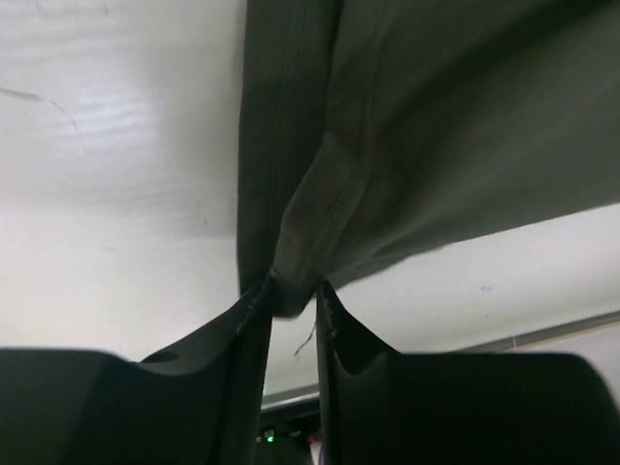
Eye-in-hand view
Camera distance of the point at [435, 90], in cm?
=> 14.5 cm
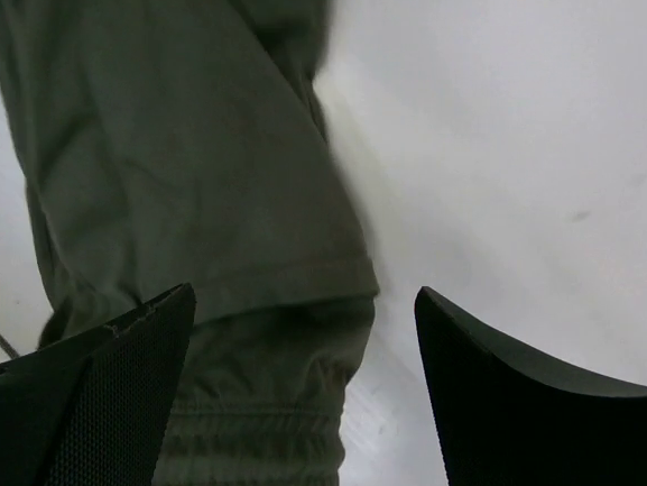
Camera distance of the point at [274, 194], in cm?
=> 22.3 cm
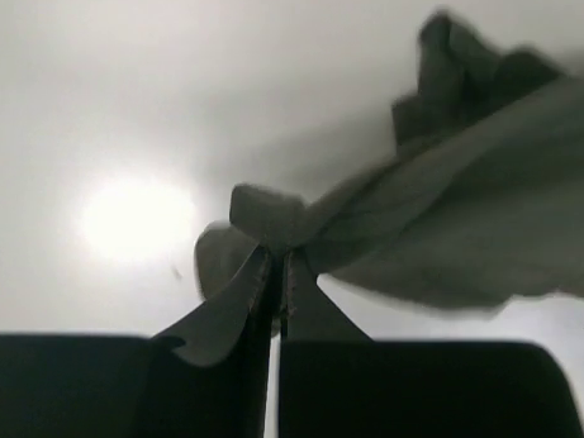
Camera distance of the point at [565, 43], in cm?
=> 44.0 cm
